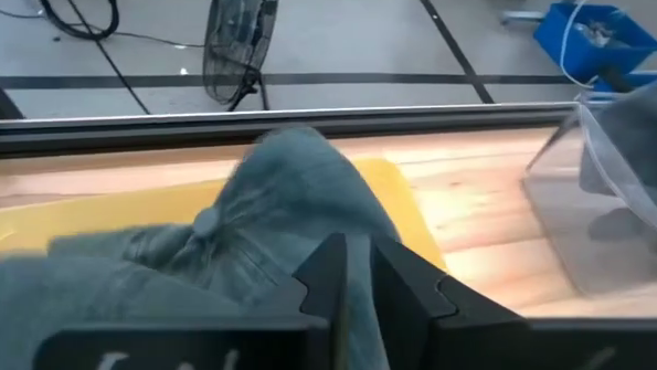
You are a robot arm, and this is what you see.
The surface at (408, 146) has a depth from the camera of 36.7cm.
The surface at (444, 19) has a depth from the camera of 230.2cm.
The surface at (457, 303) has a depth from the camera of 6.2cm.
The surface at (617, 287) has a depth from the camera of 30.0cm.
